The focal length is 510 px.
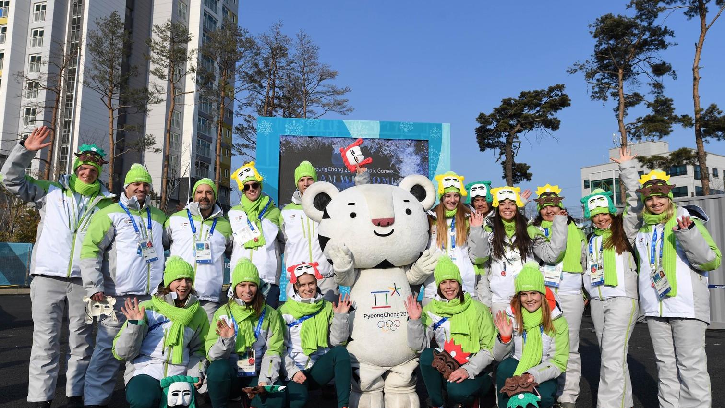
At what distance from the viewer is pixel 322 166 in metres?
11.7

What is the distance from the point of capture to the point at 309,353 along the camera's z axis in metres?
4.27

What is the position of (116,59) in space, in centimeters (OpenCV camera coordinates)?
(-1002, -590, 2090)

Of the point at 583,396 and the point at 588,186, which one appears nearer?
the point at 583,396

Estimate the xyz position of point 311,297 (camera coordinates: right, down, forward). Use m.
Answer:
(-0.44, 0.80, 4.35)

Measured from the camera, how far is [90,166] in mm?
4598

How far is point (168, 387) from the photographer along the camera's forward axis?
3597 millimetres

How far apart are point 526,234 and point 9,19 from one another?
41.0 metres

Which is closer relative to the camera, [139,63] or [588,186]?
[139,63]

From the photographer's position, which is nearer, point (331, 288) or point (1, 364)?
point (331, 288)

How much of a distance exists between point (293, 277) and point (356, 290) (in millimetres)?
571

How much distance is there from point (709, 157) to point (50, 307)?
2655 inches

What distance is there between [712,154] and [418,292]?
6598 centimetres

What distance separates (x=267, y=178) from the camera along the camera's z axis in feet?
38.1

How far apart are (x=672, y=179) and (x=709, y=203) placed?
4365 cm

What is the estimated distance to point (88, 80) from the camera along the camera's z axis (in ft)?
110

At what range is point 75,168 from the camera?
4.57 metres

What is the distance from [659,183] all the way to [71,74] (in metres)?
37.5

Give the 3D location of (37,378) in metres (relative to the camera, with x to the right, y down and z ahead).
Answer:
(-2.69, 1.44, 4.21)

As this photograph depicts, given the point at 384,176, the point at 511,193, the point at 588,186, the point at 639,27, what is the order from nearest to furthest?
1. the point at 511,193
2. the point at 384,176
3. the point at 639,27
4. the point at 588,186

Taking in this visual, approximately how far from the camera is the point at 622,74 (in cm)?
1999

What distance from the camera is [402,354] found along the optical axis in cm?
426

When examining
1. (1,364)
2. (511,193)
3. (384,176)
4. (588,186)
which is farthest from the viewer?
(588,186)
